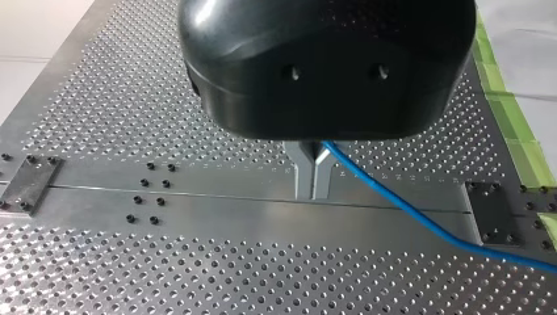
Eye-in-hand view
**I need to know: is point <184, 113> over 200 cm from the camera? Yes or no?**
No.

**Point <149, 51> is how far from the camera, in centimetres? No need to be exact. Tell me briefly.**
The scene depth at point <149, 51> is 76 cm.

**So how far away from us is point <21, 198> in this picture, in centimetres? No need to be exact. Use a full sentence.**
From where the picture was taken, point <21, 198> is about 53 cm away.

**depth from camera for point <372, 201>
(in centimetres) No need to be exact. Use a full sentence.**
From where the picture was taken, point <372, 201> is about 54 cm away.

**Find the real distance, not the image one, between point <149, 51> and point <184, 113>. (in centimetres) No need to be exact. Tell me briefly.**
distance from point <149, 51> to point <184, 113> is roughly 19 cm

